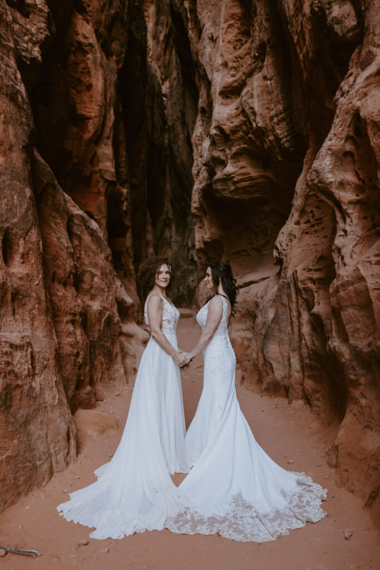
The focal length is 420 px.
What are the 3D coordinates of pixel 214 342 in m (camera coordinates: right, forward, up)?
(0.27, 4.58, -0.62)

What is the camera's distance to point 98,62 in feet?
33.8

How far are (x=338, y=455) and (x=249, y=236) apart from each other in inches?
314

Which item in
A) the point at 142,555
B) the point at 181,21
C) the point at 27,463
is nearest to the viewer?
the point at 142,555

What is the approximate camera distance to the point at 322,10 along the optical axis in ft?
18.0

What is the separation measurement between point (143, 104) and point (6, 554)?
15042 millimetres

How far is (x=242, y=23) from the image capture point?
33.6 feet

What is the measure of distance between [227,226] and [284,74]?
4854mm

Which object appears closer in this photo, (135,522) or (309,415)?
(135,522)

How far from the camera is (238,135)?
385 inches

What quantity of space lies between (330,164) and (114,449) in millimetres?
4510

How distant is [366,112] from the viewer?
4.49 metres

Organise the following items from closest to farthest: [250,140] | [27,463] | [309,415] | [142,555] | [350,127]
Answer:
[142,555], [27,463], [350,127], [309,415], [250,140]

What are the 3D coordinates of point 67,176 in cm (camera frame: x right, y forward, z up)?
(-300, 1028, 264)

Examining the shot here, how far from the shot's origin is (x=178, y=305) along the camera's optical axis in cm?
2275

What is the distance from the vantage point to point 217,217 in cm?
1249

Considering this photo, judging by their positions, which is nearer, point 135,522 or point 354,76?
point 135,522

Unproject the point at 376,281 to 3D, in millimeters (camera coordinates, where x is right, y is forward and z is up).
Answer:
(1875, 4230, 31)

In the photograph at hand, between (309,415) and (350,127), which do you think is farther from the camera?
(309,415)

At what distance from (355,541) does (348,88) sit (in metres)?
4.72

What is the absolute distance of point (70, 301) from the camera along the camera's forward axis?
20.6ft

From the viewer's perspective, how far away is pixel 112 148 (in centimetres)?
1095

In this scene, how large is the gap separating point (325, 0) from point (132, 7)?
10.1 m
